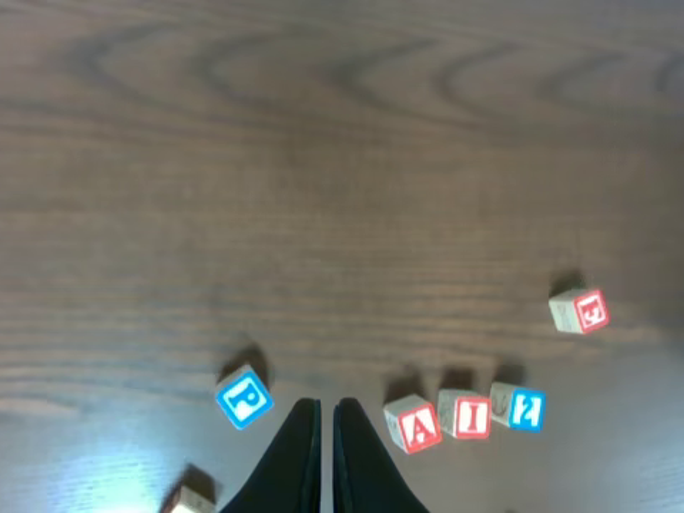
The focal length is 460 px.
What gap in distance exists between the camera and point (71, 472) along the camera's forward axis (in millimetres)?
307

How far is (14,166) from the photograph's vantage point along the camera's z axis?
0.31m

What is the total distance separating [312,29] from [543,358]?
1.120 ft

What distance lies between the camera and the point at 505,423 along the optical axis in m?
0.37

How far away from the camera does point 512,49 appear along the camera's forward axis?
1.386ft

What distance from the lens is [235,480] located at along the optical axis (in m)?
0.34

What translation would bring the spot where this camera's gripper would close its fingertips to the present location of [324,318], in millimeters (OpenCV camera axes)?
(-10, 14, 265)

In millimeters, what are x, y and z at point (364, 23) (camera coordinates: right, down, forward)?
(18, -195, 386)

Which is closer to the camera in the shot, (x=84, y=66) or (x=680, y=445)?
(x=84, y=66)

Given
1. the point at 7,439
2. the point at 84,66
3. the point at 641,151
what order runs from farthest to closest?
the point at 641,151 > the point at 84,66 > the point at 7,439

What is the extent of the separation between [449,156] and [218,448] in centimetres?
29.7

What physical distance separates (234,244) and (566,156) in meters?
0.31

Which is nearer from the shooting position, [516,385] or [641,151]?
[516,385]

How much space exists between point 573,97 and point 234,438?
1.379ft

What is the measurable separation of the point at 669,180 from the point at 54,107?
543 millimetres

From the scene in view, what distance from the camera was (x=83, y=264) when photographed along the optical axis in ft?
1.04

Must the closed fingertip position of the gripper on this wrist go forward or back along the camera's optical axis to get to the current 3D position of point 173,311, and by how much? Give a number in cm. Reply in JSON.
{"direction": "forward", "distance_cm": 23.6}

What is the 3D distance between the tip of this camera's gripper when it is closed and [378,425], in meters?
0.29

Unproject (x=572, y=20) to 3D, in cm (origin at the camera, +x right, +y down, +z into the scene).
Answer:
(21.7, -22.3, 44.3)

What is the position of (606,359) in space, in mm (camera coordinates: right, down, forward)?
(241, 94, 429)

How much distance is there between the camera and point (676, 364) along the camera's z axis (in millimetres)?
450

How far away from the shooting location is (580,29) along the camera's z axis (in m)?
0.44

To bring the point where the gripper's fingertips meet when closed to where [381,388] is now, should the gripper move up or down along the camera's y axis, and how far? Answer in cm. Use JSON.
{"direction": "down", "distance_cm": 7.1}

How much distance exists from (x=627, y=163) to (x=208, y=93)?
38.9 centimetres

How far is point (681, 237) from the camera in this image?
46.1 cm

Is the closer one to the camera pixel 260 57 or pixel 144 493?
pixel 144 493

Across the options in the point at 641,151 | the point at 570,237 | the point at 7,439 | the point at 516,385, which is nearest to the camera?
the point at 7,439
